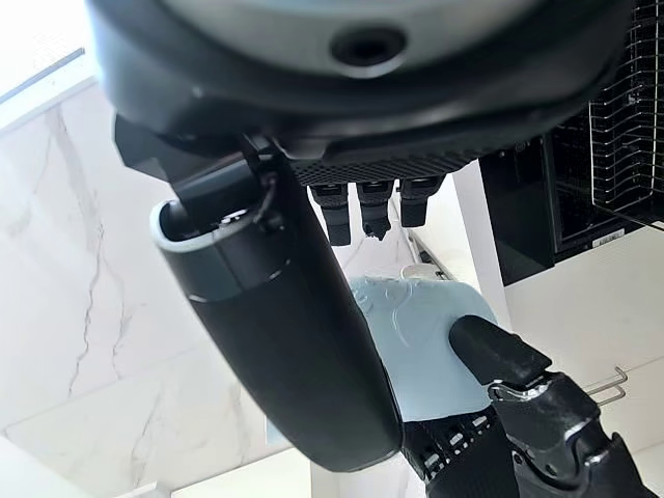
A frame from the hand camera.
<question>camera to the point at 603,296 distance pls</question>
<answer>58.3cm</answer>
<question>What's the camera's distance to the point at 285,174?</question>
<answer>6.0cm</answer>
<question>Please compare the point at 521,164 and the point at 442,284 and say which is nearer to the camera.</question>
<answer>the point at 442,284</answer>
